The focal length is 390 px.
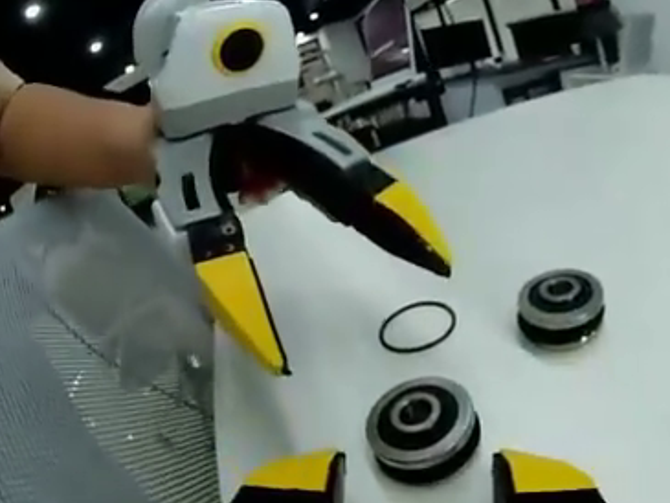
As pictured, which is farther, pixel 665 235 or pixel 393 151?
pixel 393 151

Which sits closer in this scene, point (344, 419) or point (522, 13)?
point (344, 419)

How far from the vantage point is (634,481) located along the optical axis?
0.081m

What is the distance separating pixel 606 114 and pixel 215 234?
58.8 centimetres

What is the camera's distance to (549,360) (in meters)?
0.146

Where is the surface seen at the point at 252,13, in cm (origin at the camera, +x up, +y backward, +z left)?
(11.1, -15.7, 4.5)

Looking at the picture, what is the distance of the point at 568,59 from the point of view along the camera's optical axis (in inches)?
63.96

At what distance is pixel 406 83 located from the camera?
682 millimetres

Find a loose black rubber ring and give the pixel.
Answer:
[415,327]

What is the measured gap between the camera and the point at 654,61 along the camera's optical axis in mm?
1264

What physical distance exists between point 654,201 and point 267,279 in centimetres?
33.4

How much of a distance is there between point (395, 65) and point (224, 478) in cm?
80.9

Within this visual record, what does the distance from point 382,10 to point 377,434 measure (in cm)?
90.5

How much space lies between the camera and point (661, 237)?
17.7cm

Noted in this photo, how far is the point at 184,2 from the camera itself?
16.2 cm

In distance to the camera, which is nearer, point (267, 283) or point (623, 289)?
point (623, 289)

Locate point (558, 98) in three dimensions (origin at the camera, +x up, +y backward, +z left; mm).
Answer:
(332, -667, -453)

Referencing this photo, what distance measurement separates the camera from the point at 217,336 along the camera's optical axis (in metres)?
0.291
